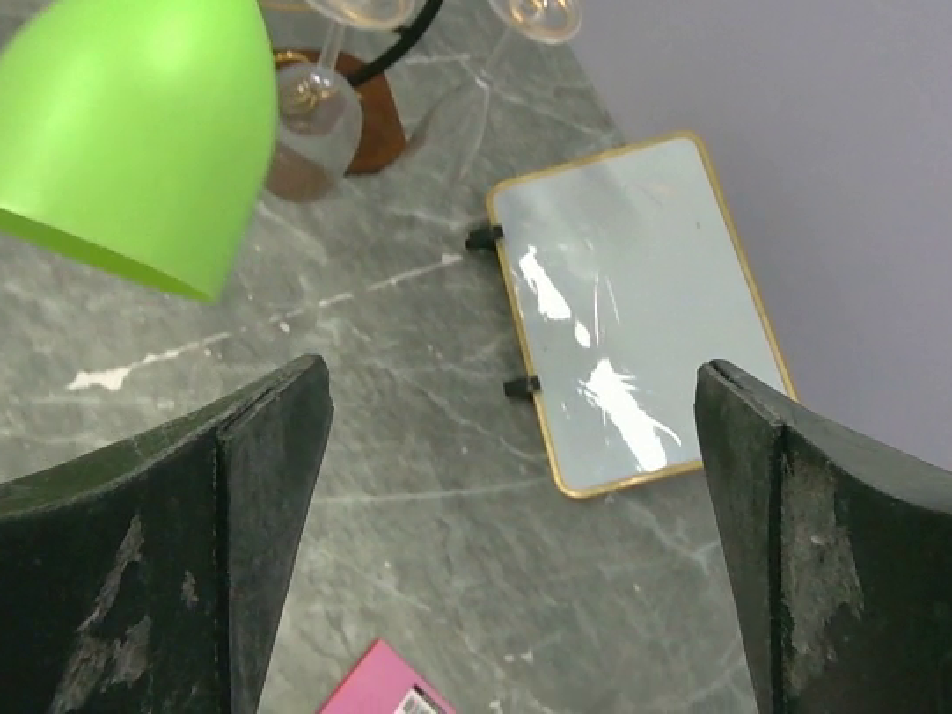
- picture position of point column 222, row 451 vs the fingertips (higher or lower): Lower
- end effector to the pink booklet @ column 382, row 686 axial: 0.6 centimetres
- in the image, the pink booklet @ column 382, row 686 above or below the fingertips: Below
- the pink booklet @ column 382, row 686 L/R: Left
